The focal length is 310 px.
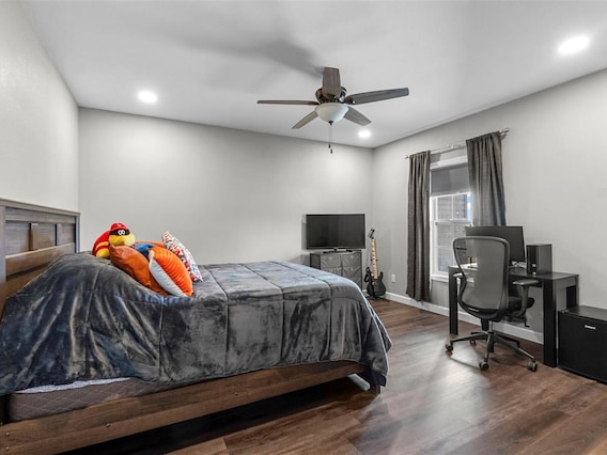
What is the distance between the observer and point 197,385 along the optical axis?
1.82 metres

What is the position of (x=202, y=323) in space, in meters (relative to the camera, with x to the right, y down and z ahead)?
(-0.60, 0.57, 1.83)

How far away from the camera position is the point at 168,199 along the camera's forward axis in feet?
13.3

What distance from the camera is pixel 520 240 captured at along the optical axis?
3256 millimetres

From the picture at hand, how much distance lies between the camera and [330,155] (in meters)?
5.22

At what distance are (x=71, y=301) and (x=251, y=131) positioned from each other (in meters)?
3.56

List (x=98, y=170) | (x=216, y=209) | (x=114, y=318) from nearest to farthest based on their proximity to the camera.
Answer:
(x=114, y=318), (x=98, y=170), (x=216, y=209)

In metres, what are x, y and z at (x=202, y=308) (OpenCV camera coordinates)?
(-0.61, 0.49, 1.85)

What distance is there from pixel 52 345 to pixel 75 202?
255 centimetres

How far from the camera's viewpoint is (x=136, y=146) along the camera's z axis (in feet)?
12.7

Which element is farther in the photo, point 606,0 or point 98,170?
point 98,170

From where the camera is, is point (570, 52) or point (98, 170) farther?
point (98, 170)

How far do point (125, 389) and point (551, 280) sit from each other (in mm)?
3370

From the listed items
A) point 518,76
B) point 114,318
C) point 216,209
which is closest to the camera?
point 114,318

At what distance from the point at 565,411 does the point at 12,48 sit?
4.23 metres

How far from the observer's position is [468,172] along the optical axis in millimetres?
3954

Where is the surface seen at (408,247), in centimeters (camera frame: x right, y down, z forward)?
(164, 31, 476)

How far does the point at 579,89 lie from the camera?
9.77ft

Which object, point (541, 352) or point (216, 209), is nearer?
point (541, 352)

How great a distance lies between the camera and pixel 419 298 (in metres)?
4.58

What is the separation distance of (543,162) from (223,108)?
142 inches

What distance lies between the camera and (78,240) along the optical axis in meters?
3.24

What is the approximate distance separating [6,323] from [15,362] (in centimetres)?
19
